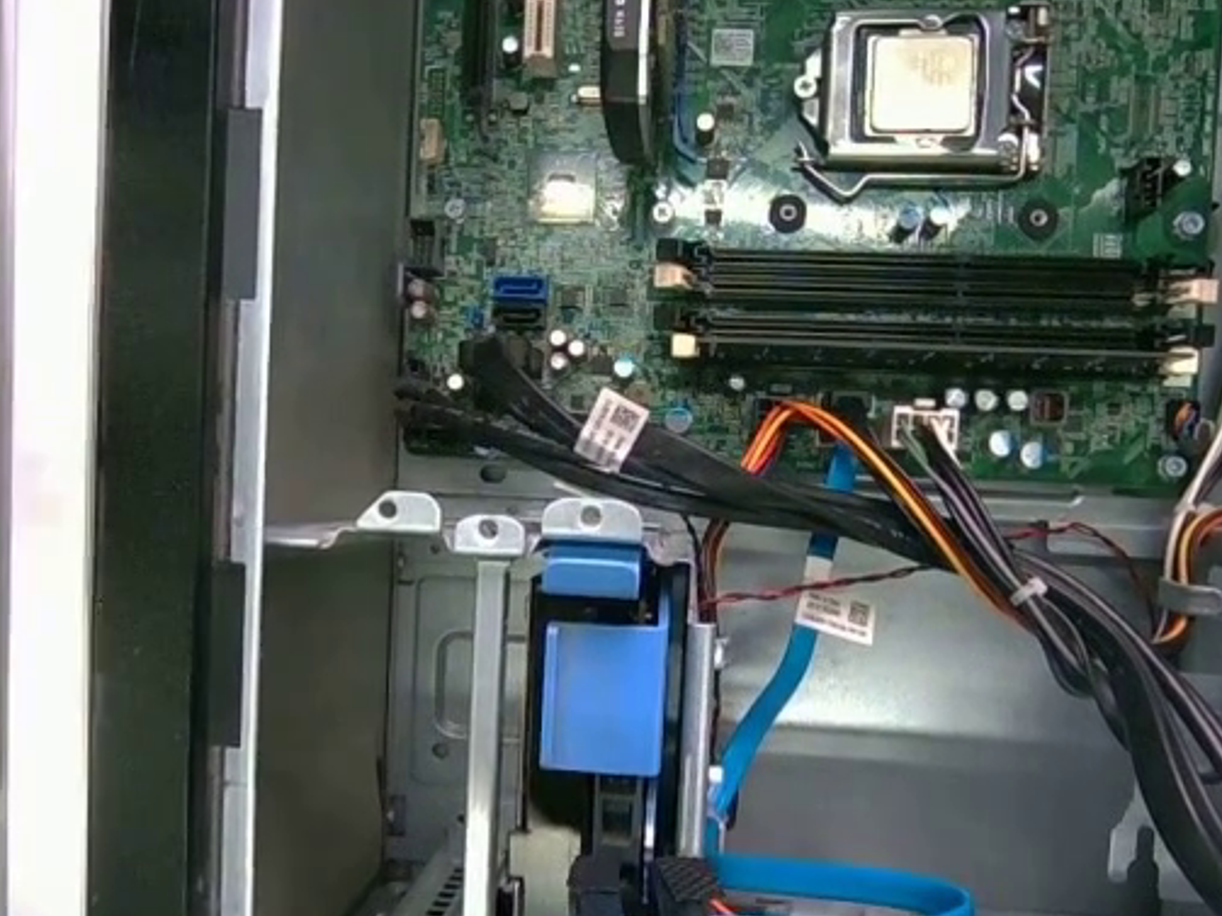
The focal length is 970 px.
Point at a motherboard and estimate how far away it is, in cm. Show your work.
Position in the image: (885, 178)
Endpoints: (412, 187), (1210, 215)
Size in pixels = √((1210 − 412)² + (215 − 187)²) = 798 px
Actual size ≈ 24.6 cm
Depth = focal length × actual size / size in pixels = 970 × 24.6 / 798 = 29.9 cm
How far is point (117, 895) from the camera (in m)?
0.162
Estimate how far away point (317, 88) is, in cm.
22.0
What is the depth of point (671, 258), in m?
0.291
